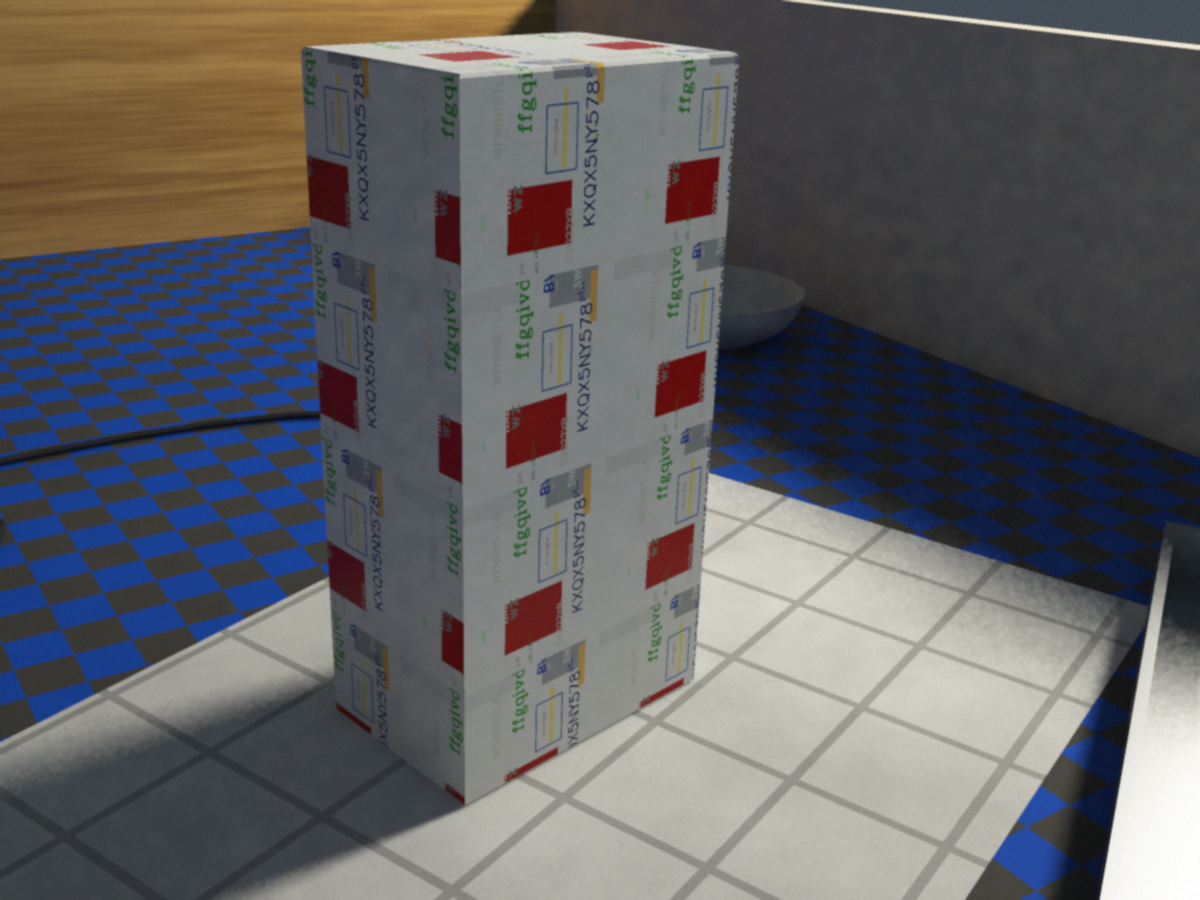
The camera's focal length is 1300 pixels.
Input: What is the true 3D distance from point <1, 440> to the box at <514, 381>? Roughly is fine.
Output: Around 33 cm.
Input: More than 14 cm between the camera and the box at <514, 381>? True or false?
Output: True.
Input: For this image, determine the depth of point <362, 225>. Roughly is fine.
Output: Around 30 cm.
Input: Camera distance of point <1136, 862>? Roughly is fine.
Output: Around 32 cm.
Input: I'd like to know the distance between point <1136, 862> and point <816, 78>. Roughly is fine.
Output: Around 52 cm.
Input: Range to point <816, 78>? Roughly is fine.
Output: Around 74 cm.
Input: From the camera, how far is point <741, 146>? Roughly is fine.
Output: Around 81 cm.
Input: Less than 40 cm from the camera: is that where point <291, 309> is? True or false?
Output: False.
